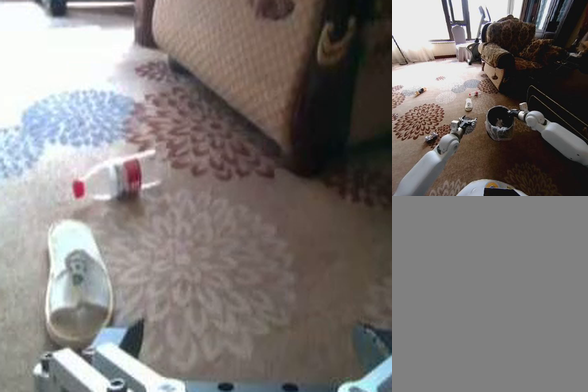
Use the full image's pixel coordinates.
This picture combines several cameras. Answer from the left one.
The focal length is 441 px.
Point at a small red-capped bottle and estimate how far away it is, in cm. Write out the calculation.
Pixel: (113, 179)
Opposite edges: (73, 189), (160, 168)
Size in the image = √((160 − 73)² + (189 − 168)²) = 89 px
True size ≈ 20.6 cm
Distance = focal length × true size ÷ size in the image = 441 × 20.6 ÷ 89 = 102.1 cm
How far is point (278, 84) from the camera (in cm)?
110.3
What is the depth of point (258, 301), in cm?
78.5
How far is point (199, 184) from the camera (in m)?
1.077
